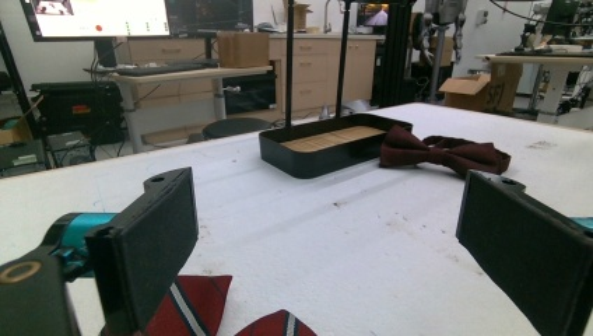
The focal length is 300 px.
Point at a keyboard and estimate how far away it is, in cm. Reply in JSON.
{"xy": [175, 67], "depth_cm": 148.9}
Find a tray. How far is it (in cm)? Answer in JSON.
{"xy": [299, 154], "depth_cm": 31.4}
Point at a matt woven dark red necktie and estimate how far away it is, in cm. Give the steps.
Position in the image: (460, 154)
Edges: (382, 145), (509, 159)
Size in the image = √((509 - 382)² + (159 - 145)²) = 128 px
Actual size ≈ 14.0 cm
Distance = focal length · actual size / size in the image = 300 · 14.0 / 128 = 32.8 cm
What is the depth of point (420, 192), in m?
0.30
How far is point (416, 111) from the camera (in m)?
0.63
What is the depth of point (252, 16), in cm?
190.5
